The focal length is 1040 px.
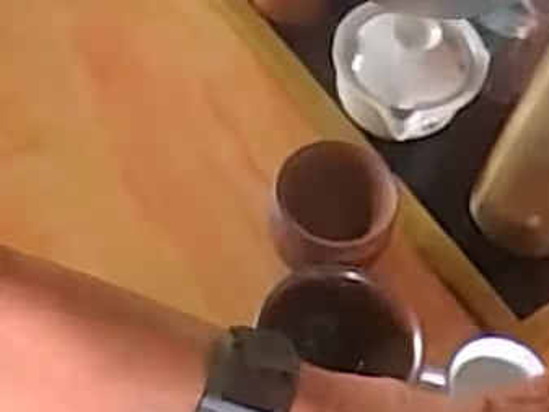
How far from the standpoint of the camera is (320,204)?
0.576m

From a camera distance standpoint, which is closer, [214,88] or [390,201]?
[390,201]

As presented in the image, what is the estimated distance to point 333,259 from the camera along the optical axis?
579mm

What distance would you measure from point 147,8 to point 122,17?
0.71 inches

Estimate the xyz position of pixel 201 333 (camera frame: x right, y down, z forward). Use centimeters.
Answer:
(-3.1, 5.3, 43.2)

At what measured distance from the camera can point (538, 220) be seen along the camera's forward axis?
61.4cm

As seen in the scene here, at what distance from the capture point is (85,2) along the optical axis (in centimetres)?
68.6

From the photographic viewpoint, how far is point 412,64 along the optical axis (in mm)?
622

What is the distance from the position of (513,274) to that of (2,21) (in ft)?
1.243

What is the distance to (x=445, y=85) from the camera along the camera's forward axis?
24.80 inches

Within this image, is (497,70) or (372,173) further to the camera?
(497,70)

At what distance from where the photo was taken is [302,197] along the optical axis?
576 millimetres

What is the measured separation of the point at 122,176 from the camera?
2.115 feet

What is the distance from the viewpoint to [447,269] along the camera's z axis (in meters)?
0.652

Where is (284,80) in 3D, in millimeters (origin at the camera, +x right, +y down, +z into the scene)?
(5, -81, 687)

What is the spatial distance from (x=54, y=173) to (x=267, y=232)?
13.8cm

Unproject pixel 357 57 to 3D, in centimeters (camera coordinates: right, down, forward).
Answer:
(4.9, -9.0, 65.1)

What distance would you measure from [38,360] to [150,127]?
0.912 ft

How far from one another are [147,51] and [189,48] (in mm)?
28

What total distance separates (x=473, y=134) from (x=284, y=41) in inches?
5.39
